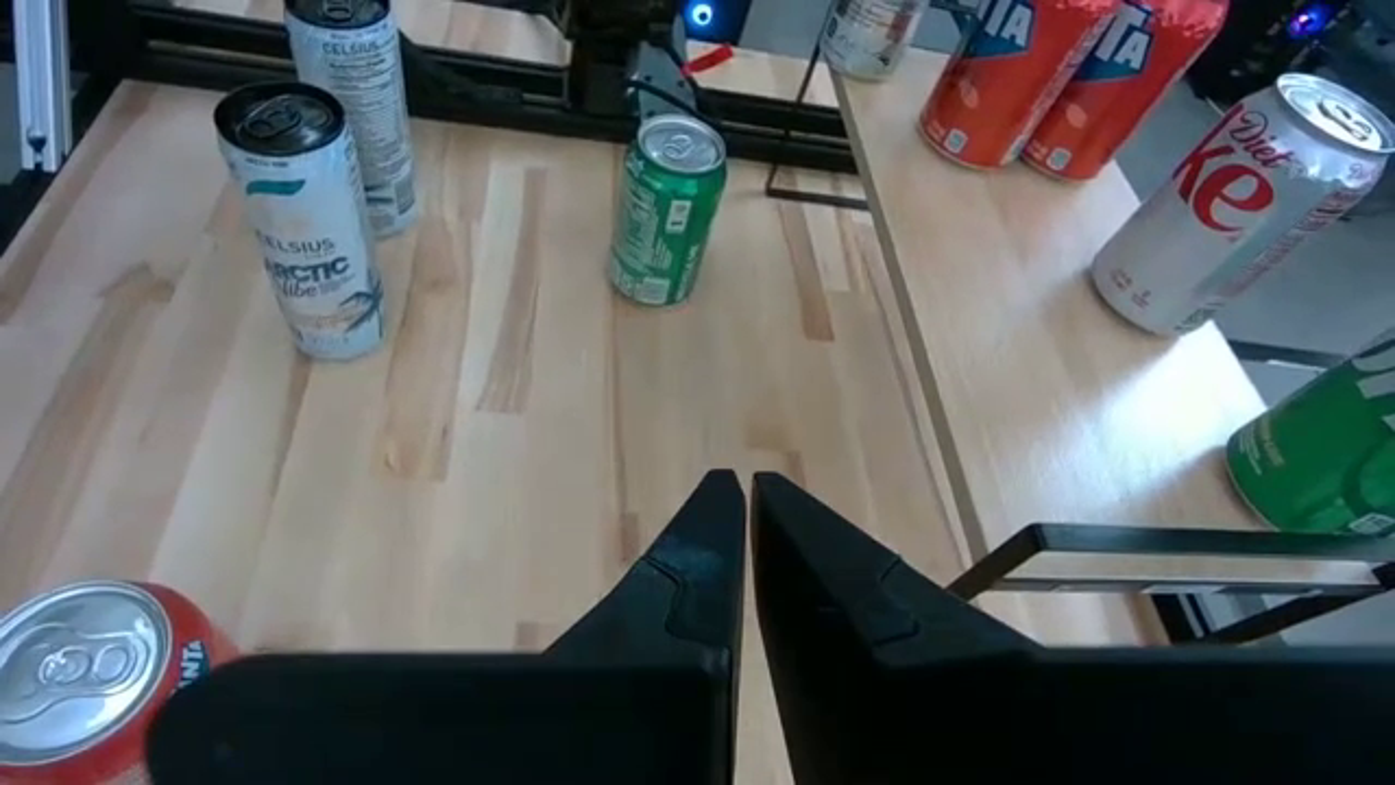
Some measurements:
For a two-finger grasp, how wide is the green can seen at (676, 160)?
0.060 metres.
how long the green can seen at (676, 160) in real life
0.127 metres.
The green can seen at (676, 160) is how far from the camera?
0.421 metres.
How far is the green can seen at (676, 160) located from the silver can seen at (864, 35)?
0.158 metres.
